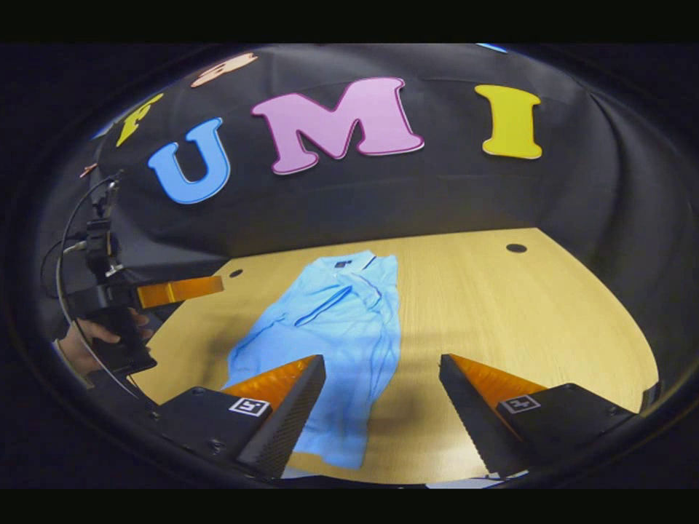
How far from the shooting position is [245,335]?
44.0 centimetres

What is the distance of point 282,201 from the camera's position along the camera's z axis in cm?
62.3

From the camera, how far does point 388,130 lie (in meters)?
0.42

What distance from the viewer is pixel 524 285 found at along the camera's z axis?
0.35 meters

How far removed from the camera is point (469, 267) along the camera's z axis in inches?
18.34

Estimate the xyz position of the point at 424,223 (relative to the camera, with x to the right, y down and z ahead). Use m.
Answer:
(0.225, -0.135, 0.636)

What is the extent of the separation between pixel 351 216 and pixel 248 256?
1.575 feet

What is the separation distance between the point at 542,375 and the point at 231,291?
0.83 metres

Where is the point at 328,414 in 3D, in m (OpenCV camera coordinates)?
(-0.039, 0.237, 0.232)

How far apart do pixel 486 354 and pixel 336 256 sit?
1.679ft

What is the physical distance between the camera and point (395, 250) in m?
0.62

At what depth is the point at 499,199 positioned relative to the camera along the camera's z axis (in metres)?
0.51

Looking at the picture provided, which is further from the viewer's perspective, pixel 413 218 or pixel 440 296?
pixel 413 218

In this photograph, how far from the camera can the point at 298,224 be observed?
69.4 centimetres

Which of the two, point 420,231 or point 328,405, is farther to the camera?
point 420,231

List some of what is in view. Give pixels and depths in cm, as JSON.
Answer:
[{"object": "shirt", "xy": [334, 341], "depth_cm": 36.5}]

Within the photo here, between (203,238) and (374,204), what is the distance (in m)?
0.62

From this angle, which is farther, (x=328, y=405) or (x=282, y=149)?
(x=282, y=149)
